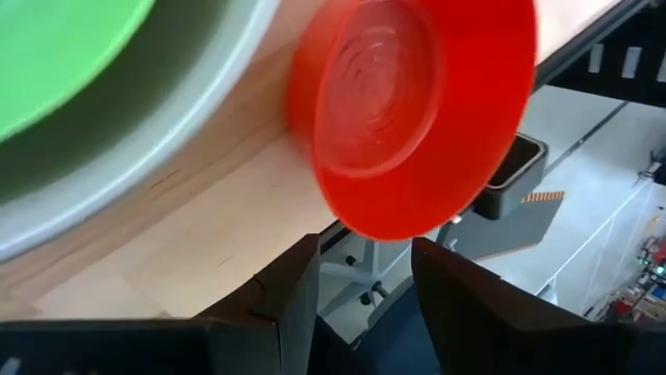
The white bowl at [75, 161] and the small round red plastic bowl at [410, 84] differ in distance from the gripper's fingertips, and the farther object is the small round red plastic bowl.
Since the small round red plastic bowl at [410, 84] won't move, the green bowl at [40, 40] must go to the right in the image to meet it.
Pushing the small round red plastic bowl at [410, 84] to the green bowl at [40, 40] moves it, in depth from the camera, closer
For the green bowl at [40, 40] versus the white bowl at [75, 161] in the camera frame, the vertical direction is up.
